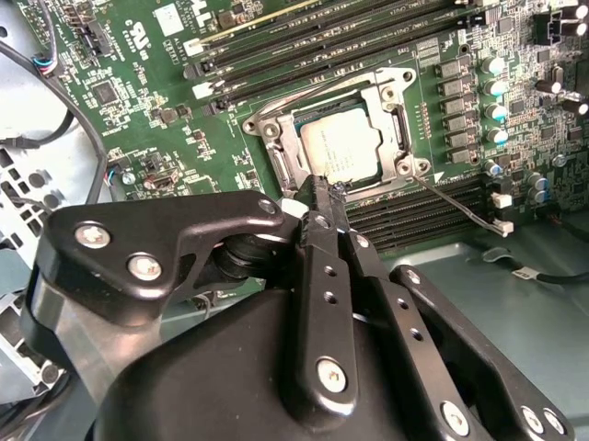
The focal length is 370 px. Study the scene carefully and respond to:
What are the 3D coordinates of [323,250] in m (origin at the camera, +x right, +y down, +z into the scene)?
(0.009, 0.009, 0.105)

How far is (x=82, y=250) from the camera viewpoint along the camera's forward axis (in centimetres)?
6.6

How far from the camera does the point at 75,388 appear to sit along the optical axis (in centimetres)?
25.2

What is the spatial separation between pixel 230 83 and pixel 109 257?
15.8cm

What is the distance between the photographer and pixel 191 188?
0.239m

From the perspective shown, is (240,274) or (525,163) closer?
(240,274)

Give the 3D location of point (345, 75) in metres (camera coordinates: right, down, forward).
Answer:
(0.029, -0.078, 0.199)

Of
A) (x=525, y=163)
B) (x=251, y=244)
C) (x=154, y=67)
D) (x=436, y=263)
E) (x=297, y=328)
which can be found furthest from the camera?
(x=436, y=263)

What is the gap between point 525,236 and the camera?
23.9 cm

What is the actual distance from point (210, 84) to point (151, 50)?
0.042m

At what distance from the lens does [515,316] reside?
0.639 feet

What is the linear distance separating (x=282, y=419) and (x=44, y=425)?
251mm

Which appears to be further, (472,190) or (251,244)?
(472,190)

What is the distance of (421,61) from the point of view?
199 mm

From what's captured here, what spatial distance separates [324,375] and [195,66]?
0.171 m

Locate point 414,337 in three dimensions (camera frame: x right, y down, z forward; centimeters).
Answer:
(2.9, 2.8, 8.5)

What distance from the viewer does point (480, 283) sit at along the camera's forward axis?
0.223 m

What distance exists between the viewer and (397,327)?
0.084 meters

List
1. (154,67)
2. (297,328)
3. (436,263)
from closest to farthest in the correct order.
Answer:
(297,328), (154,67), (436,263)

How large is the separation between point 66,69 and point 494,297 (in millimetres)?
279

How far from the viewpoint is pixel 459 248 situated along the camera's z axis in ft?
0.831

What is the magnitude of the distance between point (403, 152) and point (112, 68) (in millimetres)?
176

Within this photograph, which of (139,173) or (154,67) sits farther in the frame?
(139,173)
